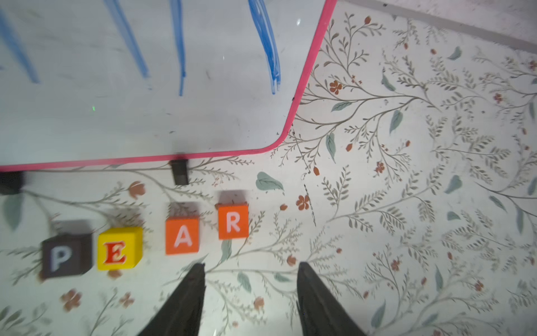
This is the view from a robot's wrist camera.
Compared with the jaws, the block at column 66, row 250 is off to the left.
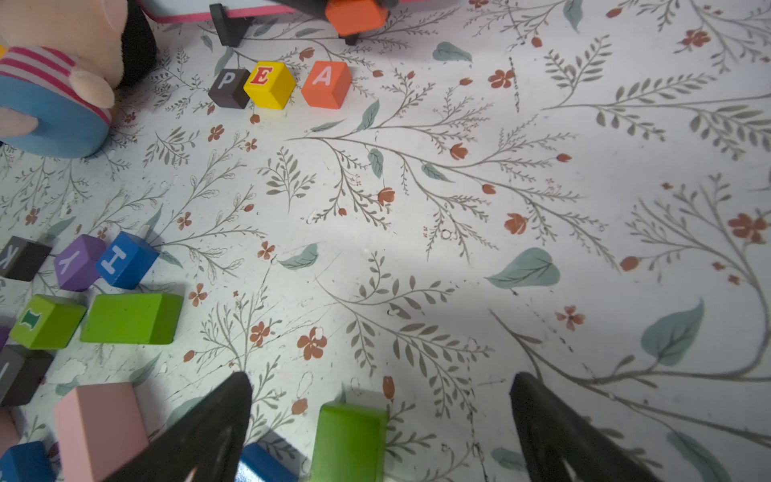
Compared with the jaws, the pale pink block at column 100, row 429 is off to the left.
